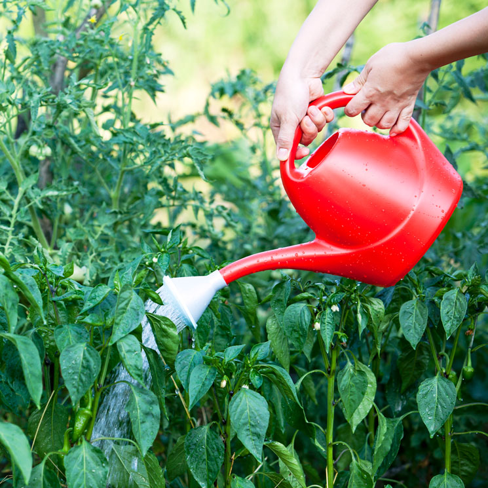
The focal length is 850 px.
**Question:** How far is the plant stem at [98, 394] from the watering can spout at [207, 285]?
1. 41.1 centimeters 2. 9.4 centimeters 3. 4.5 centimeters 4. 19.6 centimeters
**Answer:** 4

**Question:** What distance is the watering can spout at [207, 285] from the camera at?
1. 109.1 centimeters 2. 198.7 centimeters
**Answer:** 1

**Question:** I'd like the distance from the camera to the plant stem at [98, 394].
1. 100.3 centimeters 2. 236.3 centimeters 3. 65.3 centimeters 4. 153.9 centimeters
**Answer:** 1

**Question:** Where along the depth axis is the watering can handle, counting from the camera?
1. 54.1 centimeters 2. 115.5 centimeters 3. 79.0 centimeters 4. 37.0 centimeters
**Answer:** 2

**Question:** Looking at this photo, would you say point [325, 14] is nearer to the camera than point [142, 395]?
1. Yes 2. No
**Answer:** 2

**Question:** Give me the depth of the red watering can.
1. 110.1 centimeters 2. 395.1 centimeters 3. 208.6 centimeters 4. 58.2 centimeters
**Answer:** 1

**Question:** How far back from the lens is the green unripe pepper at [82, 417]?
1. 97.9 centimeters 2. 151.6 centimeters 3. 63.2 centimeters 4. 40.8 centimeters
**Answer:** 1

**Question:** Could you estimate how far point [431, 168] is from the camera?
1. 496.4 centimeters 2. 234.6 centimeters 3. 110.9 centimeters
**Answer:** 3

